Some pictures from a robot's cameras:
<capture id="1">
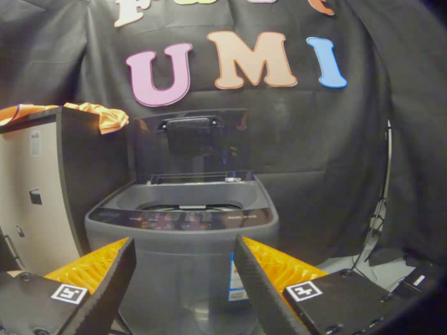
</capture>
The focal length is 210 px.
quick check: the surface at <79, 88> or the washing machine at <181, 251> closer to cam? washing machine at <181, 251>
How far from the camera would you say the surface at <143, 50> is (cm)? 70.8
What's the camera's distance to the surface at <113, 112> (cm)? 45.3
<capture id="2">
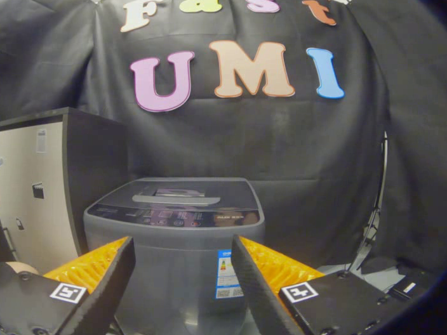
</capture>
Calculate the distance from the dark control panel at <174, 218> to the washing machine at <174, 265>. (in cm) 10.3
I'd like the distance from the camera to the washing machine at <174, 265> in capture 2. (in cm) 33.7
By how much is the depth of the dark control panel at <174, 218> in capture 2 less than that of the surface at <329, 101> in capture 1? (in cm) 39.2
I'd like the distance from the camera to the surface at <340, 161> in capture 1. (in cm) 81.0
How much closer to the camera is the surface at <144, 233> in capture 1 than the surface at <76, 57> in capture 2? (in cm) 34.2
